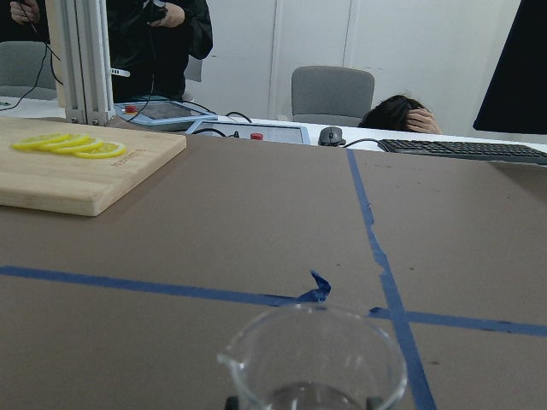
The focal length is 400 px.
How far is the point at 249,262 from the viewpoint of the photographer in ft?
0.948

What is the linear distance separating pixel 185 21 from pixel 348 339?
1.548 metres

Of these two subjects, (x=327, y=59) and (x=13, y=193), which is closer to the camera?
(x=13, y=193)

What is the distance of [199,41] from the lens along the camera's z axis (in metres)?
1.568

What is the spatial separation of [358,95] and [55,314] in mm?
2031

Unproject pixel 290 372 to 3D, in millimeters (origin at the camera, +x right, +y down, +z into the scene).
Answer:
(8, 85, 199)

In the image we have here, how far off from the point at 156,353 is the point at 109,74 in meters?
0.508

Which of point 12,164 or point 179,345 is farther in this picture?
point 12,164

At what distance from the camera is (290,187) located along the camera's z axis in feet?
1.438

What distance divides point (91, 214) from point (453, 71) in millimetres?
2475

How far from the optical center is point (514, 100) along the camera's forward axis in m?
0.628

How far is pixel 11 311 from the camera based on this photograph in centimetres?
22.3

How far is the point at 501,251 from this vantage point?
1.101 feet

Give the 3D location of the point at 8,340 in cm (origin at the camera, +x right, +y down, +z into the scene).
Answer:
(-13.7, 7.1, 20.3)

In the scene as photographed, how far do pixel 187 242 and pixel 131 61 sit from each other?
4.402ft

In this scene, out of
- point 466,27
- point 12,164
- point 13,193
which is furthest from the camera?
point 466,27

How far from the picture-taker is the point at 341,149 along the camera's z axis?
0.603m

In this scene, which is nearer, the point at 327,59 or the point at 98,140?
the point at 98,140

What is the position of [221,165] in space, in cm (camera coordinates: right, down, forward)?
(-6.6, -4.8, 49.4)

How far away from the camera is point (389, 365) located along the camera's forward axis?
0.207 meters

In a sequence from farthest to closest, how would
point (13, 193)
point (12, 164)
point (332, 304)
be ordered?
point (12, 164)
point (13, 193)
point (332, 304)

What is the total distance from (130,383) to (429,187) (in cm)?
39.7

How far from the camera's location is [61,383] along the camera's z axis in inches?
7.15
